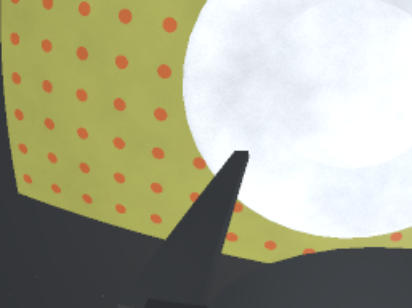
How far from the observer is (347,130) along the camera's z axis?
0.203m

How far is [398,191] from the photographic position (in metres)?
0.205

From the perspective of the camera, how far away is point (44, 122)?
0.257m

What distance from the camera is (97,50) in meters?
0.221

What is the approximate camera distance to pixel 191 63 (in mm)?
187

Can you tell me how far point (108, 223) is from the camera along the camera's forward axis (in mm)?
288

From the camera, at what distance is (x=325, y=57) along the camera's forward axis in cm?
18.7

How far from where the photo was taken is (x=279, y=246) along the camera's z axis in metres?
0.260

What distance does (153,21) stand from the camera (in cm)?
20.5
